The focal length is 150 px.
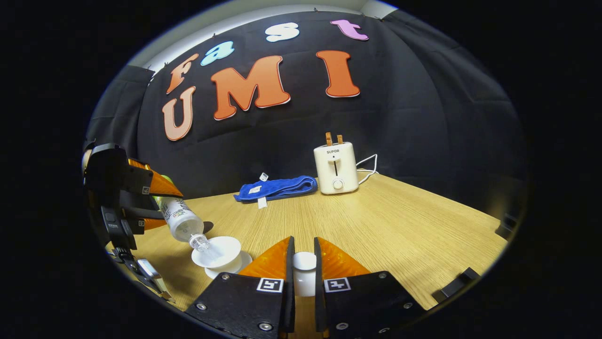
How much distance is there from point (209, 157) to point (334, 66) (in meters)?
0.815

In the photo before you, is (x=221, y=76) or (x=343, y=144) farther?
(x=221, y=76)

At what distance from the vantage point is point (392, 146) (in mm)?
662

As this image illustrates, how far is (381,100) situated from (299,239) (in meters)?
0.780

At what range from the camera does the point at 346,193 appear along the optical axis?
468 millimetres

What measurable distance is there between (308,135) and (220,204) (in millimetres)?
520

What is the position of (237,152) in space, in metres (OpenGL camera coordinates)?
(-0.296, 0.117, -0.670)

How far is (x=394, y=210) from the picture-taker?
0.284 meters

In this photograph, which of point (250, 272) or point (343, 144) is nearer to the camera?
point (250, 272)

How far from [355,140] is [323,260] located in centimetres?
67.0

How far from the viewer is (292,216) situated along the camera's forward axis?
15.08 inches

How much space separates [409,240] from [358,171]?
542mm

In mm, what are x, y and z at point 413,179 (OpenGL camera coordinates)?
(585, -33, -611)

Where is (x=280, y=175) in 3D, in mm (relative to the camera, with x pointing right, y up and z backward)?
(-91, -8, -709)

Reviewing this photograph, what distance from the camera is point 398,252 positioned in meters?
0.160

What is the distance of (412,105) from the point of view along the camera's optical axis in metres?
0.518

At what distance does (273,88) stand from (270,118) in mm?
168

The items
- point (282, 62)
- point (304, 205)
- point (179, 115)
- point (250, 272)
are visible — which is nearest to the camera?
point (250, 272)

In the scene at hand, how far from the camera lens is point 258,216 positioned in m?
0.417

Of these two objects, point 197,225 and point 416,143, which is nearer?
point 197,225

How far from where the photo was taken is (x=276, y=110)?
0.615 metres

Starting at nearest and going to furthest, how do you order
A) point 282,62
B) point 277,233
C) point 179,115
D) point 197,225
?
1. point 197,225
2. point 277,233
3. point 282,62
4. point 179,115

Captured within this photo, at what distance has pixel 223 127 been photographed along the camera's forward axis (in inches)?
24.78
